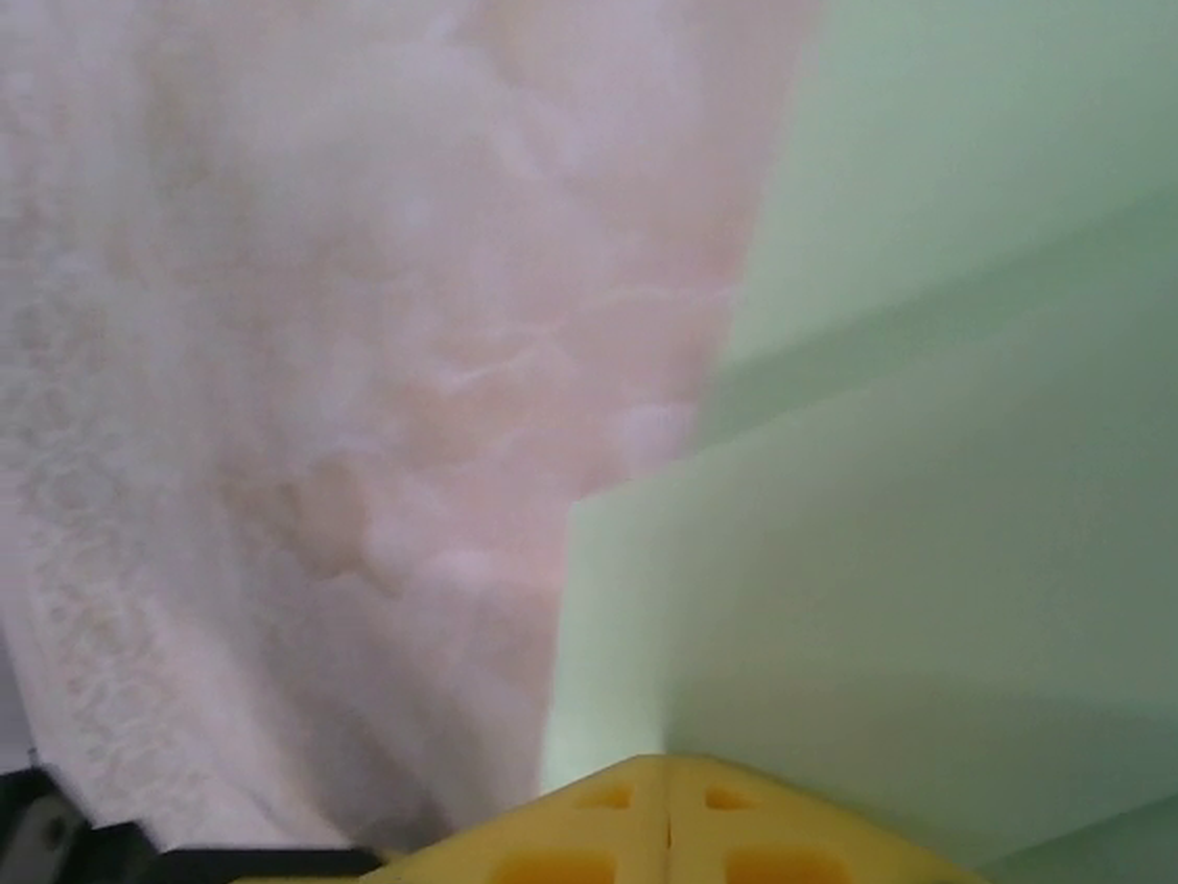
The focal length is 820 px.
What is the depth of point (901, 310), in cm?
7.4
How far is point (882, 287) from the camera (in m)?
0.075
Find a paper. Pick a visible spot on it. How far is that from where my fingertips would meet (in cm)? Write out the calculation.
Where the fingertips would meet: at (674, 798), depth ≈ 9.3 cm
Paper: at (999, 598), depth ≈ 7.4 cm
Ahead = object depth − fingertip depth = 7.4 − 9.3 = -1.9 cm
Right of the fingertips ≈ 2.9 cm
Down from the fingertips ≈ -2.5 cm
Straight-line distance = √(ahead² + right² + down²) = √((-1.9)² + 2.9² + (-2.5)²) = 4.3 cm
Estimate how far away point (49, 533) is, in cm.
35.3
